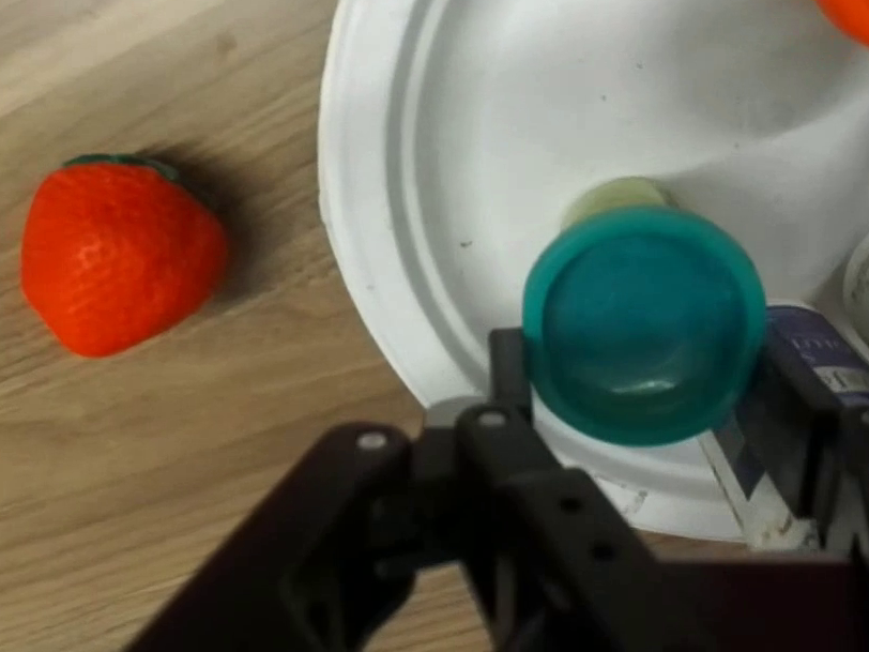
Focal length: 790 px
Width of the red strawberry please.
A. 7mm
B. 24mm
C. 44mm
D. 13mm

C.

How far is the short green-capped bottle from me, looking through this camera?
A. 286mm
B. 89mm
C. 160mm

C.

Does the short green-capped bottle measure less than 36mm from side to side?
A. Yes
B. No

B.

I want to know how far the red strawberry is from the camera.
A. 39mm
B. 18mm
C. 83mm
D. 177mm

D.

